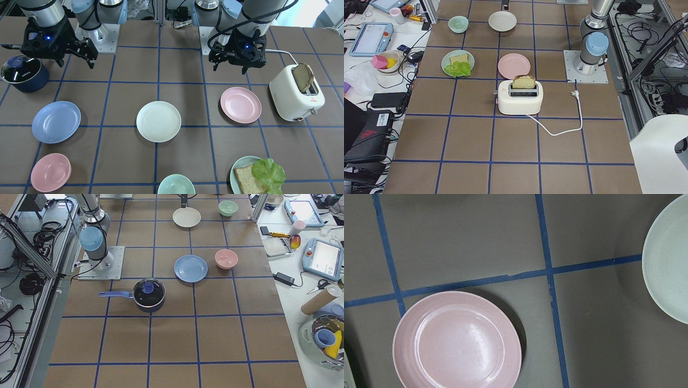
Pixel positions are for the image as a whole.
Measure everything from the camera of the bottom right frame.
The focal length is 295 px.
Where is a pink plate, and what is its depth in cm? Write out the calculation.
Location: (457, 352)
Opposite edges: (395, 367), (519, 339)
Size in the image = sqrt((519 - 395)**2 + (367 - 339)**2) = 127 px
True size ~ 21.0 cm
Depth = focal length * true size / size in the image = 295 * 21.0 / 127 = 48.8 cm
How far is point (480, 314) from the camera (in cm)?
47.6
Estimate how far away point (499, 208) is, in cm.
45.3
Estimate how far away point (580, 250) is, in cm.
46.1
